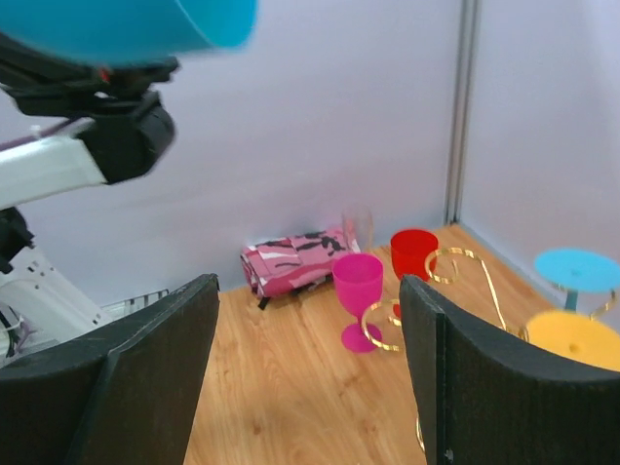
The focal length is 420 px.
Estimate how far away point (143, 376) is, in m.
0.087
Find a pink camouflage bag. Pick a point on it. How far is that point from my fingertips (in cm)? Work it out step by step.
Where the fingertips would meet: at (307, 283), depth ≈ 14.9 cm
Pink camouflage bag: at (287, 264), depth ≈ 87.4 cm
Forward = object depth − fingertip depth = 87.4 − 14.9 = 72.5 cm
Right of the fingertips ≈ -7.2 cm
Down from the fingertips ≈ 5.6 cm
Distance = √(forward² + right² + down²) = √(72.5² + (-7.2)² + 5.6²) = 73.1 cm
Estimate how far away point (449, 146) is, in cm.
99.9
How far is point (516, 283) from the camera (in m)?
0.859
